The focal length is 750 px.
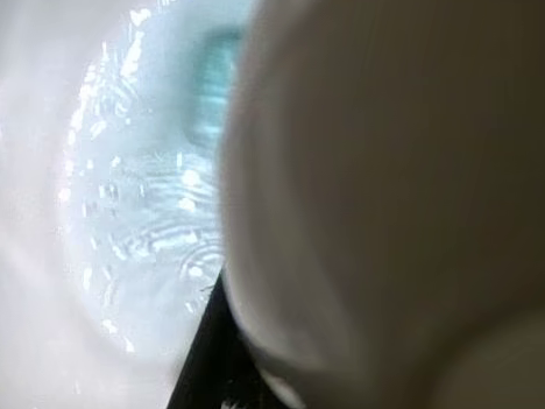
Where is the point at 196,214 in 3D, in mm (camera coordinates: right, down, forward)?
(-48, 7, 468)

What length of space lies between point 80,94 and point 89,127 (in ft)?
0.064

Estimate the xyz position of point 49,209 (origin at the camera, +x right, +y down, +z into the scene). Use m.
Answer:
(-0.129, 0.003, 0.436)

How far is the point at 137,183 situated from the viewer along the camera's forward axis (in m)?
0.462

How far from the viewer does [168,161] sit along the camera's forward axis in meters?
0.471

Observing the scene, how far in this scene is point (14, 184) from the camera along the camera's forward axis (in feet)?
1.387

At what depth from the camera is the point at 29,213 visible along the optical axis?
43.0 centimetres

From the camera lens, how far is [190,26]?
452mm

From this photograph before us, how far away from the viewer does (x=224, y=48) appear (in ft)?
1.547

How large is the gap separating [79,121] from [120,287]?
0.326 ft

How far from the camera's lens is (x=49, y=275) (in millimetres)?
435

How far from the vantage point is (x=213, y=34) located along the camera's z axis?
464 mm

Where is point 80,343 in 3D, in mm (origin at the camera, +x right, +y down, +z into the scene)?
(-112, 81, 433)

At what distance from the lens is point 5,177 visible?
0.419 m
